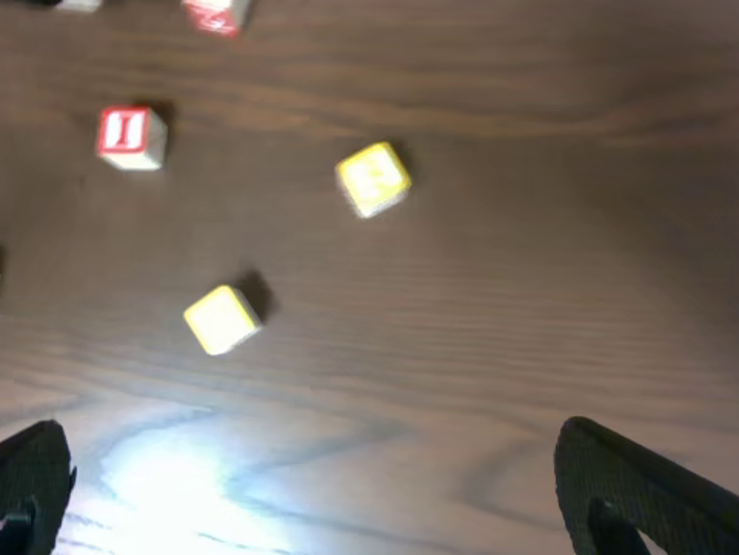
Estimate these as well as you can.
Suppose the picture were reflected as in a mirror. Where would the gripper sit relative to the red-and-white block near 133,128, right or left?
left
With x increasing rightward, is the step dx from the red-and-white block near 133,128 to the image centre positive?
yes
